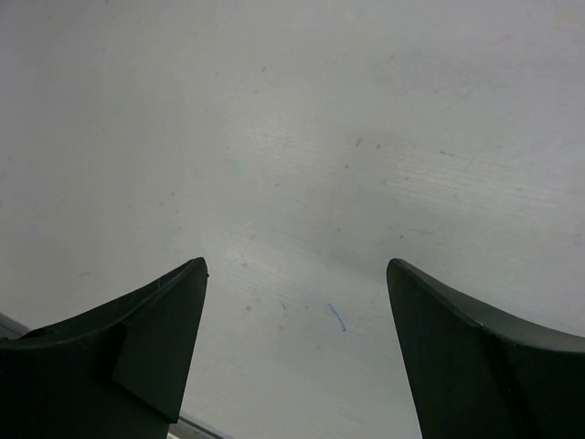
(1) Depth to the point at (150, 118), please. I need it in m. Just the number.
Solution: 0.329
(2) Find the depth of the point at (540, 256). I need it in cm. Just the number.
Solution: 23.4
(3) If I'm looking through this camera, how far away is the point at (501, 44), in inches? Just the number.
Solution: 9.4
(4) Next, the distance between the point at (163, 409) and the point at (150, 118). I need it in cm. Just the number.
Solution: 28.9
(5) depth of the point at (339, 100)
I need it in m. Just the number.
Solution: 0.274
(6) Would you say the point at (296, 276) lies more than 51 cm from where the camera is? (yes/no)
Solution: No.
